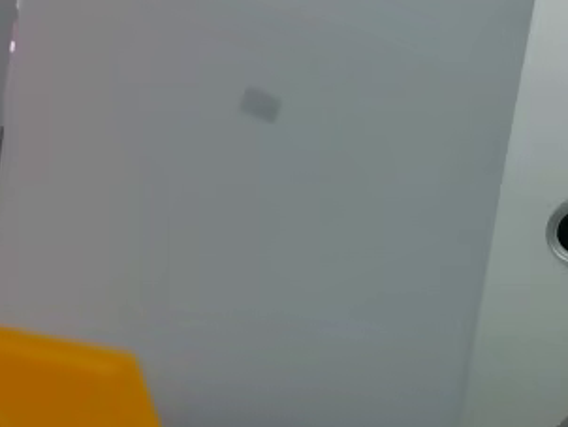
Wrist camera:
Q1. I'm wondering how far point (x=373, y=132) is from point (x=521, y=147). (in cm) Round it.
A1. 180cm.

Q2. Where along the depth axis is point (x=407, y=121), counting from the camera? (in cm) Round it.
A2. 92cm.

Q3. Tell me if point (x=471, y=145) is nearer to the camera than 200cm. Return a boolean.
A3. True

Q4. Could you estimate how far point (x=476, y=25) is from the camera? (in cm) Round it.
A4. 92cm.

Q5. Point (x=373, y=132) is how far from the camera? (in cm) Round it.
A5. 92cm.

Q6. Find the distance between point (x=521, y=147) and the camera. (in cm) Round it.
A6. 265cm.

Q7. What distance separates point (x=305, y=253) from the camera? (in cm) Round it.
A7. 93cm.

Q8. Camera-to-point (x=352, y=194) range? (in cm) Round it.
A8. 92cm.

